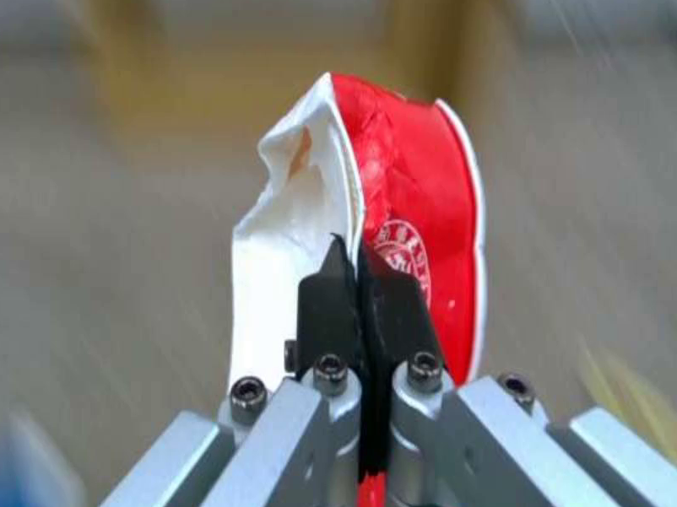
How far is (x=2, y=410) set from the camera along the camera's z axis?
1.131 feet

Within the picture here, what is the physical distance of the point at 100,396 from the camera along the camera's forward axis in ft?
1.185

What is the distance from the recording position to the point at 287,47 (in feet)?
2.453

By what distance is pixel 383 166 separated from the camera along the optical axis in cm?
15.8

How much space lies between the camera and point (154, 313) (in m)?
0.423

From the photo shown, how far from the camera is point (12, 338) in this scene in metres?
0.388

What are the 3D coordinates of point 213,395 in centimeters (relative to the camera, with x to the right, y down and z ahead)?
(-11.8, 10.0, 37.4)

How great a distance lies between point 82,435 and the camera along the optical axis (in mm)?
339

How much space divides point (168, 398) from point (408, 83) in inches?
23.39

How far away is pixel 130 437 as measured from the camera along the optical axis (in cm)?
34.3

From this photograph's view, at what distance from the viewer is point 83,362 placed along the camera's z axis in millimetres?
380

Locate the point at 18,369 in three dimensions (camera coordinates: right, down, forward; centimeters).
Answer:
(-30.8, 8.3, 37.0)

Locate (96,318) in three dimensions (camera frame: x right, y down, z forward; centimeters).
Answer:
(-25.5, 5.1, 41.2)
